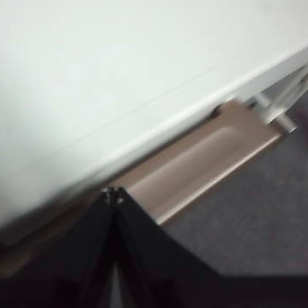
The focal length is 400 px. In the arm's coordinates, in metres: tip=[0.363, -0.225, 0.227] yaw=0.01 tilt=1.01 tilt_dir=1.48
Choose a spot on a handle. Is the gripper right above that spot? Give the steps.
Handle: pixel (203, 159)
Spot straight below the gripper: (113, 228)
Gap right in the picture ≈ 0.039 m
Gap up in the picture ≈ 0.037 m
Picture right, in the arm's axes = (cos(yaw), sin(yaw)) = (cos(0.01), sin(0.01)) = (1.000, 0.010)
Picture up, in the arm's axes = (-sin(yaw), cos(yaw)) = (-0.010, 1.000)
Move = gap right × picture right + gap up × picture up = 0.039 × (1.000, 0.010) + 0.037 × (-0.010, 1.000) = (0.039, 0.037) m
New position = tip + move = (0.363, -0.225) + (0.039, 0.037) = (0.402, -0.188) m
Distance to move = √(0.039² + 0.037²) = 0.054 m
Lined up (within 0.02 m)? 0.054 ≥ 0.02, so no
